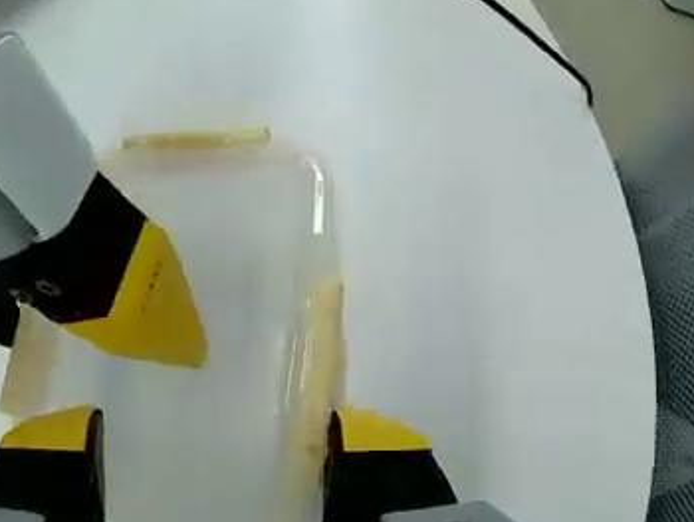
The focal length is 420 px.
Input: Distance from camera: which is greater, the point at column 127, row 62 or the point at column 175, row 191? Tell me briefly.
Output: The more distant is the point at column 127, row 62.
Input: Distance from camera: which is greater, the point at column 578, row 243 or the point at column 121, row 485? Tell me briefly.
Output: The more distant is the point at column 578, row 243.
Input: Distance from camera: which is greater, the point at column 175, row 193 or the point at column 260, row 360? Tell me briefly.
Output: The more distant is the point at column 175, row 193.
